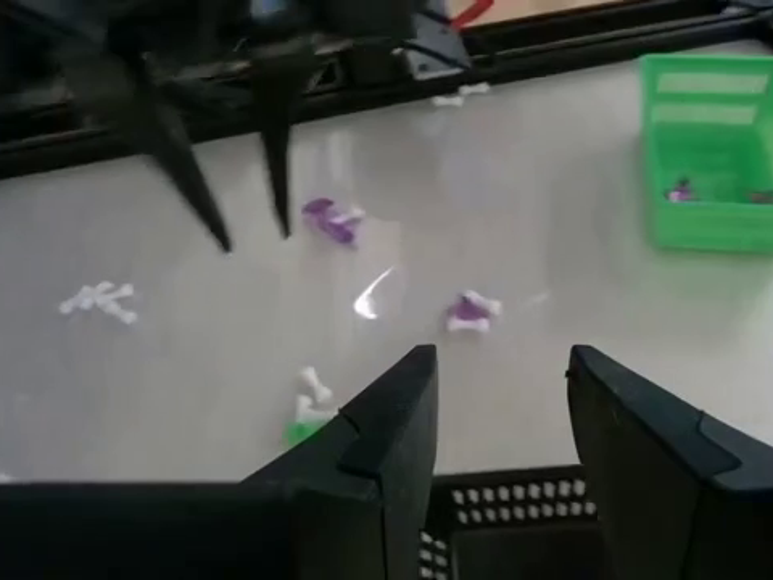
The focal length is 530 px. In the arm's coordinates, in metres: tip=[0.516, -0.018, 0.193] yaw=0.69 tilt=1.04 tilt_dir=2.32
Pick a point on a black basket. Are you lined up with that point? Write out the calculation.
Black basket: at (512, 529)
Spot straight below the gripper: (521, 559)
Offset right in the picture ≈ -0.003 m
Offset up in the picture ≈ 0.014 m
Picture right, in the arm's axes = (cos(yaw), sin(yaw)) = (cos(0.69), sin(0.69)) = (0.771, 0.637)
Picture up, in the arm's axes = (-sin(yaw), cos(yaw)) = (-0.637, 0.771)
Move = offset right × picture right + offset up × picture up = -0.003 × (0.771, 0.637) + 0.014 × (-0.637, 0.771) = (-0.011, 0.009) m
New position = tip + move = (0.516, -0.018) + (-0.011, 0.009) = (0.505, -0.009) m
Length of the move = √((-0.011)² + 0.009²) = 0.014 m
Lined up (within 0.02 m)? 0.014 < 0.02, so yes
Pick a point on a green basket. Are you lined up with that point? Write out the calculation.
Green basket: at (735, 128)
Spot straight below the gripper: (521, 559)
Offset right in the picture ≈ 0.186 m
Offset up in the picture ≈ 0.298 m
Picture right, in the arm's axes = (cos(yaw), sin(yaw)) = (cos(0.69), sin(0.69)) = (0.771, 0.637)
Picture up, in the arm's axes = (-sin(yaw), cos(yaw)) = (-0.637, 0.771)
Move = offset right × picture right + offset up × picture up = 0.186 × (0.771, 0.637) + 0.298 × (-0.637, 0.771) = (-0.046, 0.348) m
New position = tip + move = (0.516, -0.018) + (-0.046, 0.348) = (0.470, 0.330) m
Length of the move = √((-0.046)² + 0.348²) = 0.351 m
Lined up (within 0.02 m)? 0.351 ≥ 0.02, so no
